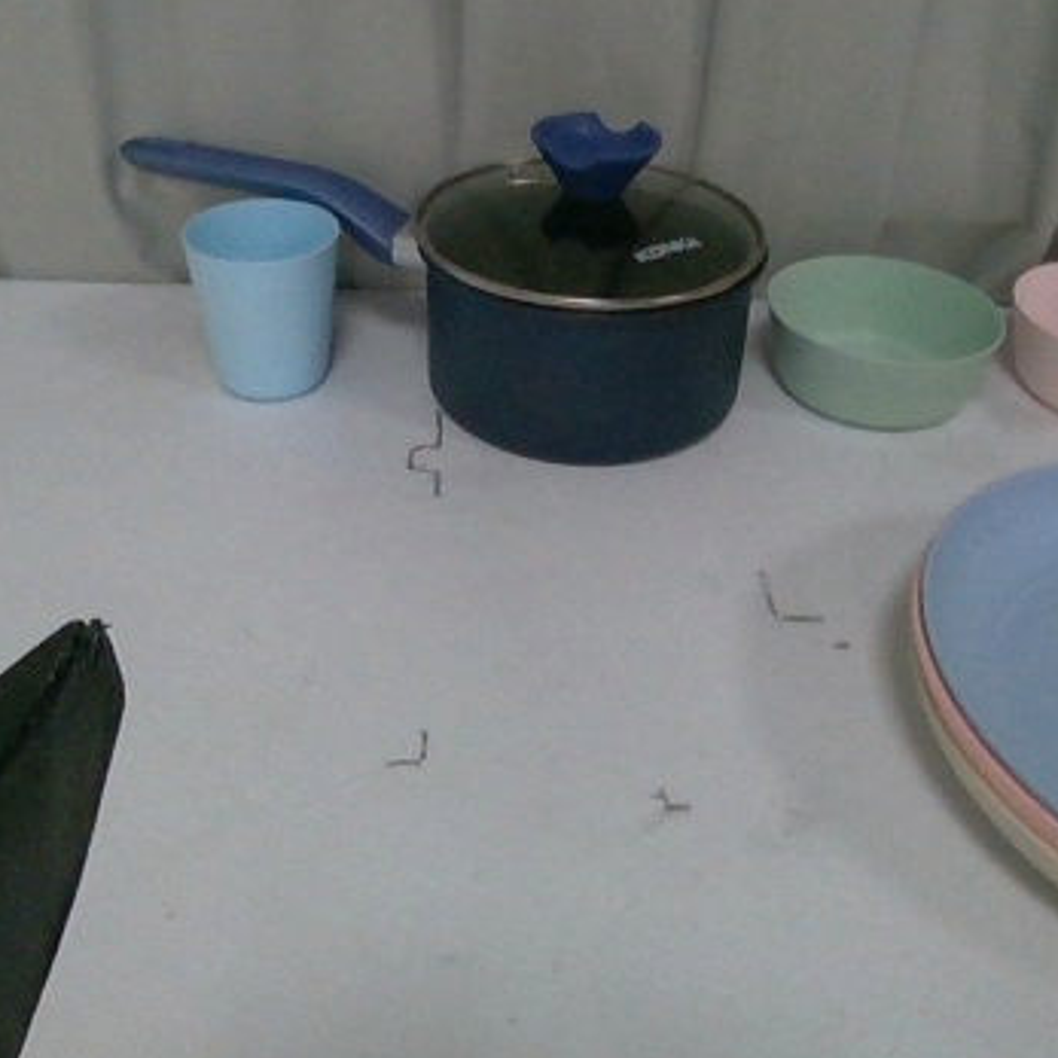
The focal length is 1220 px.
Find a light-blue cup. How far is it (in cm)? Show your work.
Pixel: (257, 251)
Endpoints: (262, 199), (262, 397)
Size in the image = 397 − 199 = 198 px
True size ≈ 10.3 cm
Distance from the camera = focal length × true size ÷ size in the image = 1220 × 10.3 ÷ 198 = 63.5 cm
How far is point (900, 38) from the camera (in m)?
0.606
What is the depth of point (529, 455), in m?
0.583
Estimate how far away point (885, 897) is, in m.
0.378
